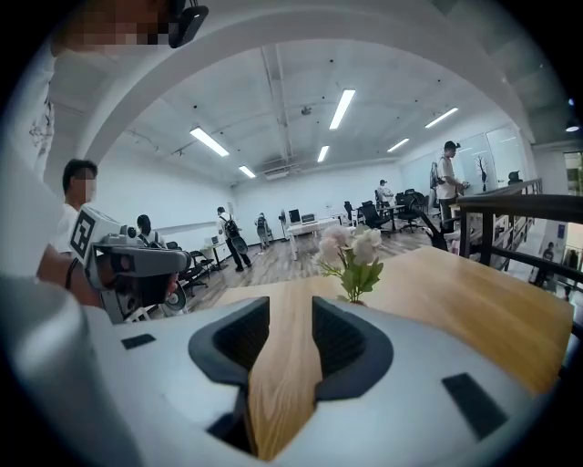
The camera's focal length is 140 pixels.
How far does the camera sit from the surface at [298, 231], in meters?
approx. 3.07 meters
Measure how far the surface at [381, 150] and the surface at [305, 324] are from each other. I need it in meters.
approx. 6.75 meters
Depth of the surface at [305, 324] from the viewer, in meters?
approx. 0.38 meters
